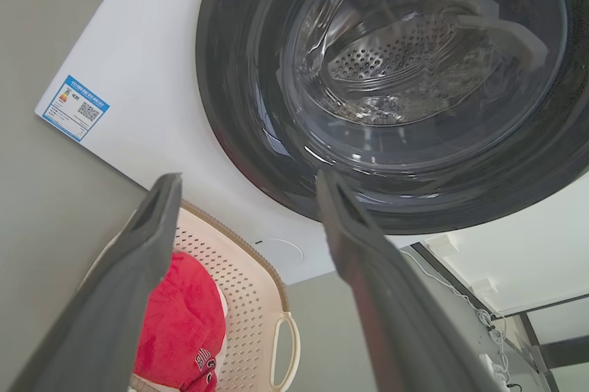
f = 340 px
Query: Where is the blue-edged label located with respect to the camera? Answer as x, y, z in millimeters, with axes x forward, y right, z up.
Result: [618, -328, 78]
